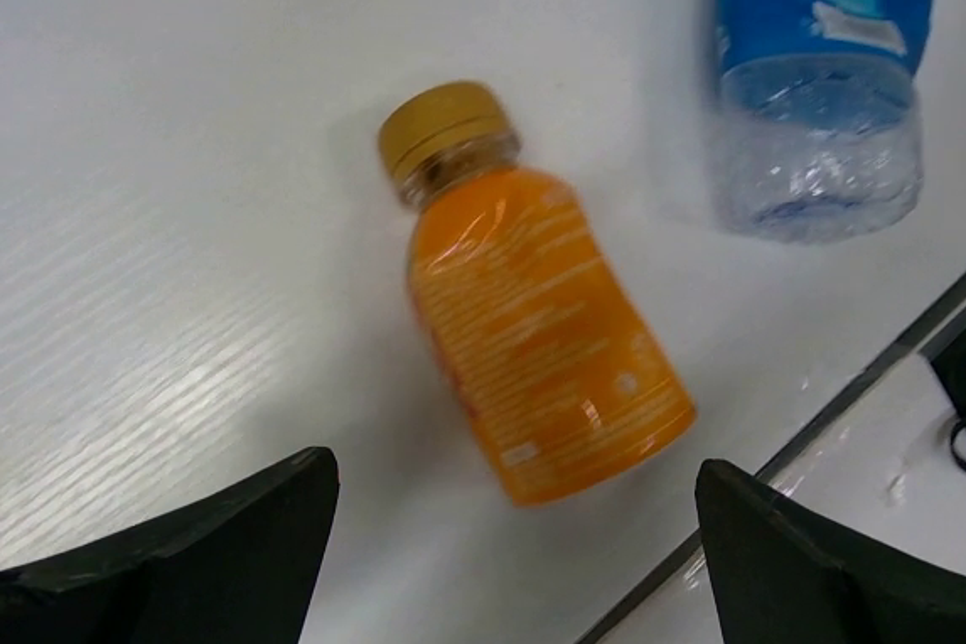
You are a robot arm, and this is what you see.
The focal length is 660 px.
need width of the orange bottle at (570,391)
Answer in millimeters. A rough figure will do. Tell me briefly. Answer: Around 51 millimeters across.
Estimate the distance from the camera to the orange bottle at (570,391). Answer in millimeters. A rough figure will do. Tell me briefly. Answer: Depth: 168 millimeters.
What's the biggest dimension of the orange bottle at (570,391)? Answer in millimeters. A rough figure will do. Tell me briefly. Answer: Around 114 millimeters, longest side.
